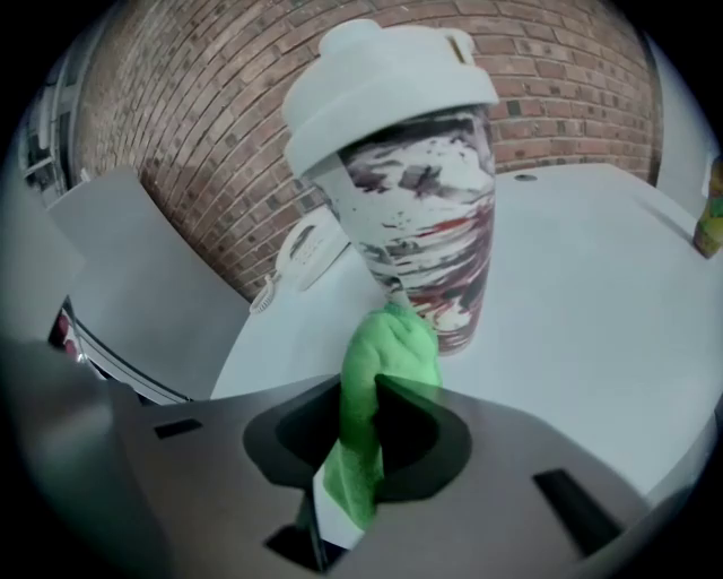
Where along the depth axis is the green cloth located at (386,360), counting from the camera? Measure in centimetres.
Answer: 9.9cm
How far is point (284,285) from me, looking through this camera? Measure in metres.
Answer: 0.399m
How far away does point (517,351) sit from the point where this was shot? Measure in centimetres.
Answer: 11.2cm
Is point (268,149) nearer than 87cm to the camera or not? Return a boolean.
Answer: true
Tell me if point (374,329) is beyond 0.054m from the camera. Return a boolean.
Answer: true
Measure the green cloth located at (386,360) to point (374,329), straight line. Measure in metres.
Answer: 0.020m
